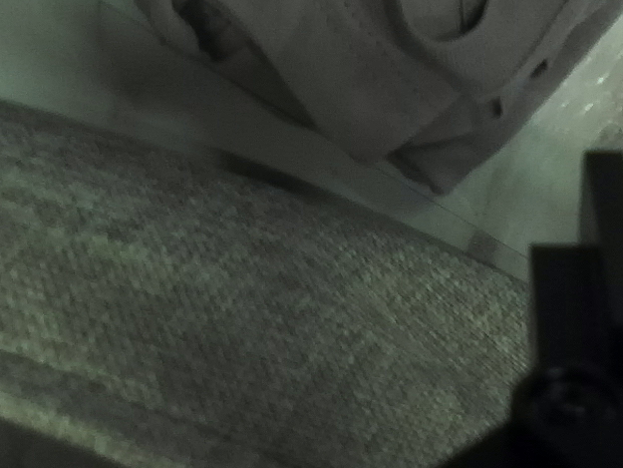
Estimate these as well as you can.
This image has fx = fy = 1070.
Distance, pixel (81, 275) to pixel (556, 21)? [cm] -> About 12.1 cm.
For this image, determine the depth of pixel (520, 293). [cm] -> About 28.4 cm.
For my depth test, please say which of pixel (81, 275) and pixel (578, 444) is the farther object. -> Pixel (81, 275).
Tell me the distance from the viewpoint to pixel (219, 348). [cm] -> About 23.5 cm.
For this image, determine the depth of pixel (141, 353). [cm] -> About 23.3 cm.
